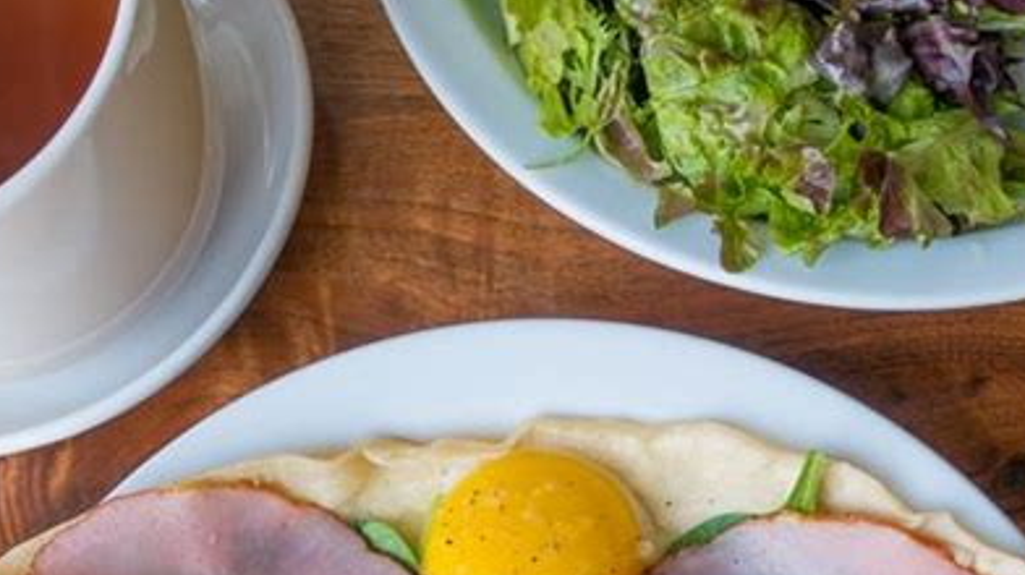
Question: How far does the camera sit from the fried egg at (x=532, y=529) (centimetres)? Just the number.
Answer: 60.4

